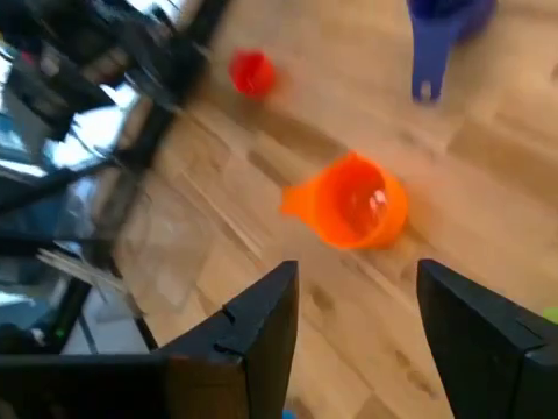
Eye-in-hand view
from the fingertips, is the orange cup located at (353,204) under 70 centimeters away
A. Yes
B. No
A
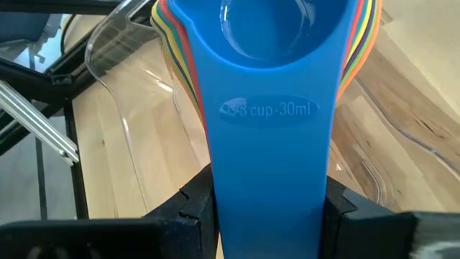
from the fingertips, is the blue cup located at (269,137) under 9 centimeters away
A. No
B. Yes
B
